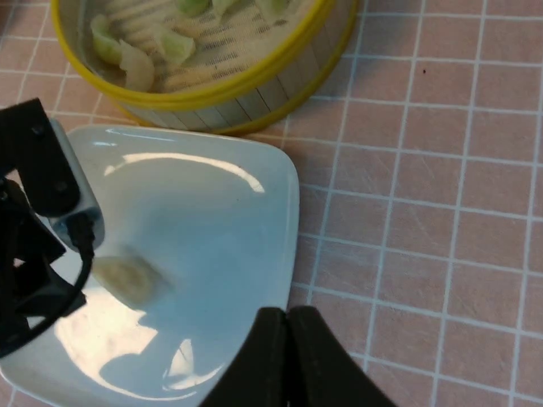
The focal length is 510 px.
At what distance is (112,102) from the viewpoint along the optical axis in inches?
19.30

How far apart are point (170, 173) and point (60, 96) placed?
159mm

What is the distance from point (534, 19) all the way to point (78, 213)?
1.192ft

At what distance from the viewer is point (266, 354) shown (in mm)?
91

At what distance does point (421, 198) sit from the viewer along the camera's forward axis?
385 mm

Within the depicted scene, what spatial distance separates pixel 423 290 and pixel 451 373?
0.191 feet

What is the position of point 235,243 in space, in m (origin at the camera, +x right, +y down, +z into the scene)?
(-0.029, 0.033, 0.411)

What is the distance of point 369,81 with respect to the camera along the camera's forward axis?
0.42 meters

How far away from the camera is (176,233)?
16.88 inches

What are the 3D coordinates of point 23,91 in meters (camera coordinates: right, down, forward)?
(-0.252, -0.114, 0.526)

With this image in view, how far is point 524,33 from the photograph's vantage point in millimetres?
401

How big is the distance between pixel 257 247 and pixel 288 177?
6.1 centimetres

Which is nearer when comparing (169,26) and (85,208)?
(85,208)

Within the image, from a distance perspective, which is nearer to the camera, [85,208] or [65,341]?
[85,208]

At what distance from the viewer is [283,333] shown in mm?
99

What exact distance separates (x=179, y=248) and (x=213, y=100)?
0.410 ft

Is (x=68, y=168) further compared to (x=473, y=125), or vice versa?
(x=473, y=125)

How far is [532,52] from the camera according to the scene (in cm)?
39.5

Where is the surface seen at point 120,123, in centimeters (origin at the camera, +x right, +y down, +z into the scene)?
(-14.1, -7.5, 48.1)

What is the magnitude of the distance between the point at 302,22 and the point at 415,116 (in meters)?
0.11

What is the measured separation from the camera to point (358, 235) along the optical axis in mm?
389
